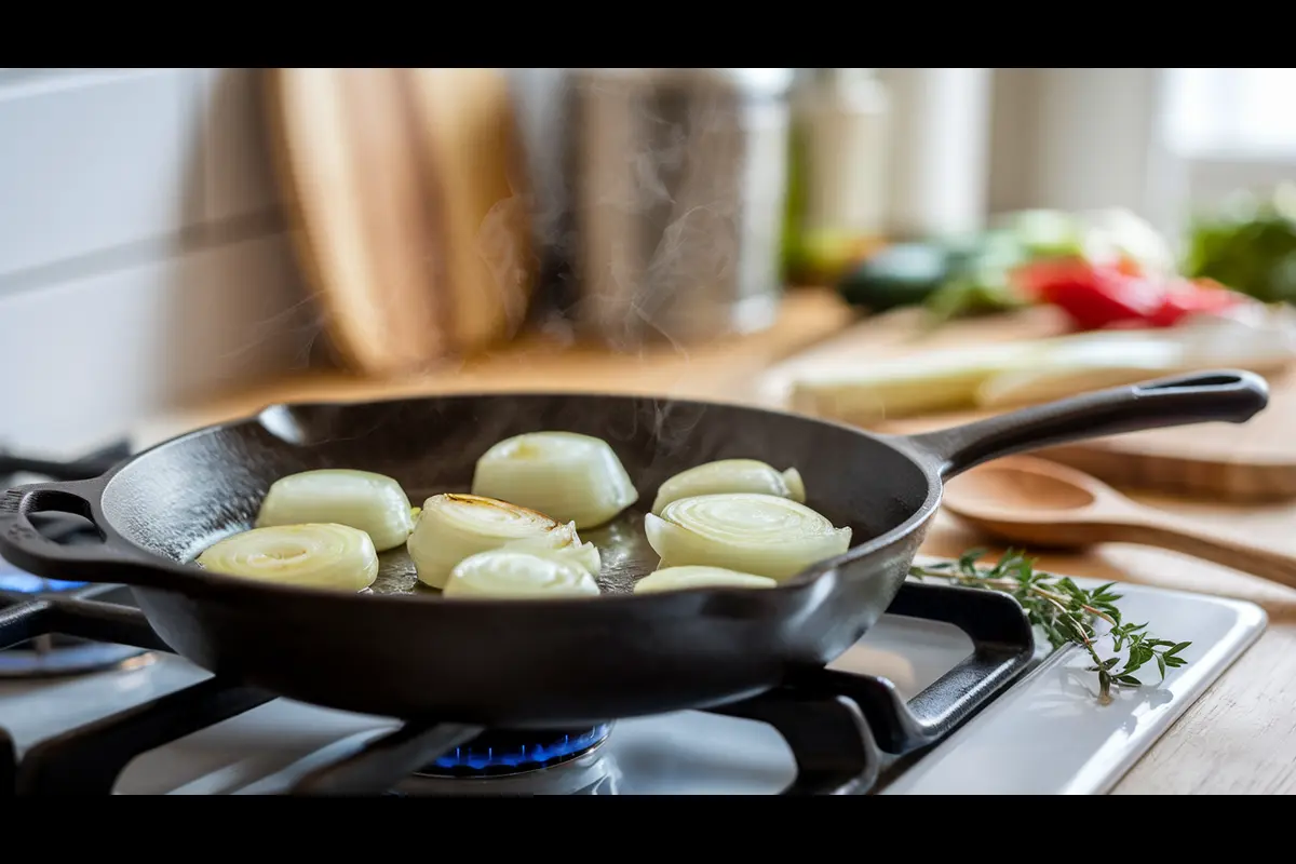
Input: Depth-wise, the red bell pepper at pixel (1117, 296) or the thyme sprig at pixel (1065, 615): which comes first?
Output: The thyme sprig, by the look of it.
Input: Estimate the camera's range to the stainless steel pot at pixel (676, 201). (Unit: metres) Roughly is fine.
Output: Estimated at 1.35 metres.
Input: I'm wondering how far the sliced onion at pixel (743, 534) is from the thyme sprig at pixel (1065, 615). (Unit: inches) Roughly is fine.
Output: Best guess: 5 inches.
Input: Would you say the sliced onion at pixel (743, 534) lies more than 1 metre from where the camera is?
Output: nope
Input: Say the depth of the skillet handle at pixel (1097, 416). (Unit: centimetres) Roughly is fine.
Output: The skillet handle at pixel (1097, 416) sits about 81 centimetres away.
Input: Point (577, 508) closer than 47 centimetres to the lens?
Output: nope
